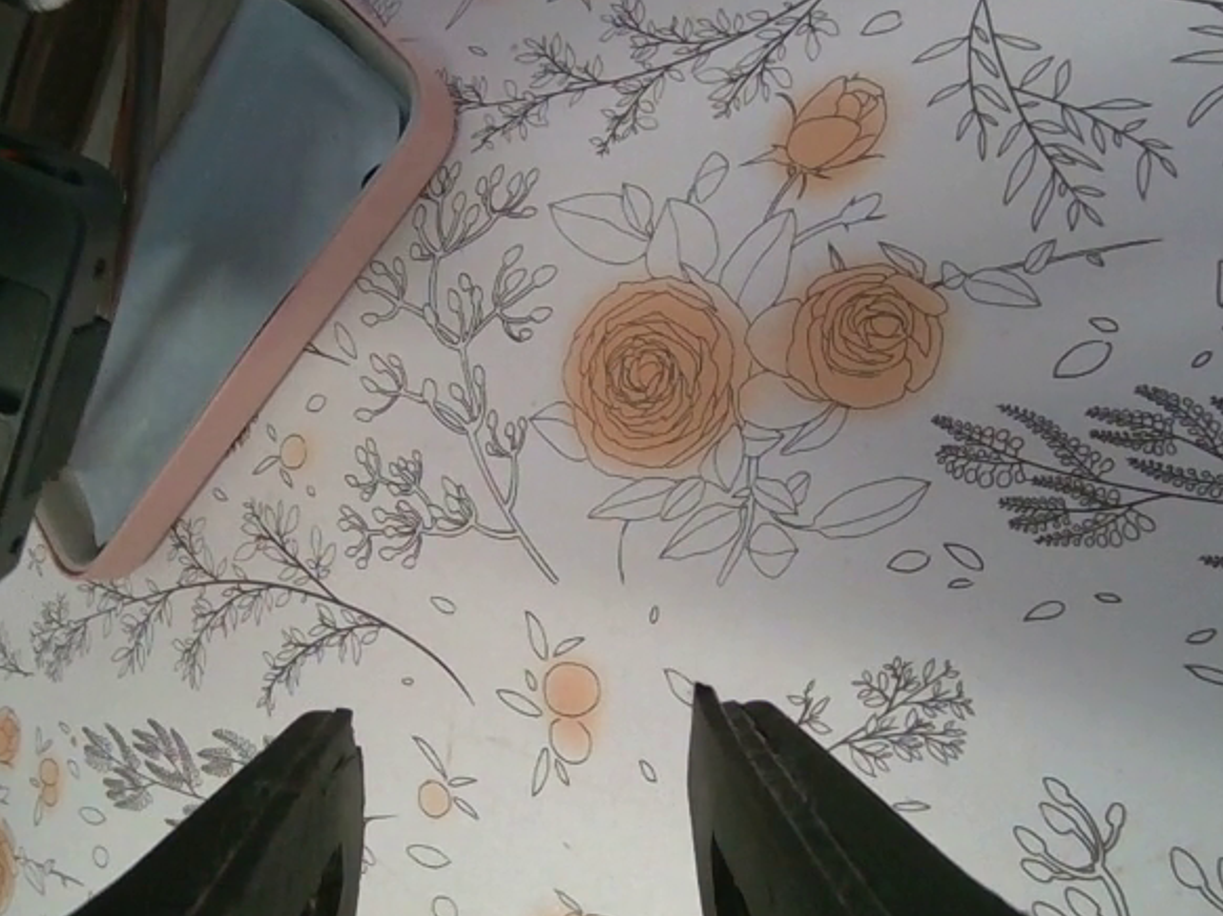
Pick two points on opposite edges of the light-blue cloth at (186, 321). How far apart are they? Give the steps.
Real size: about 15.0 cm
Edge pixels: (88, 507), (337, 38)
Size in the image = sqrt((337 - 88)^2 + (507 - 38)^2) = 531 px
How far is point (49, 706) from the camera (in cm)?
26.6
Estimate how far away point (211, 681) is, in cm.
23.3
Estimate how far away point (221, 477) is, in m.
0.24
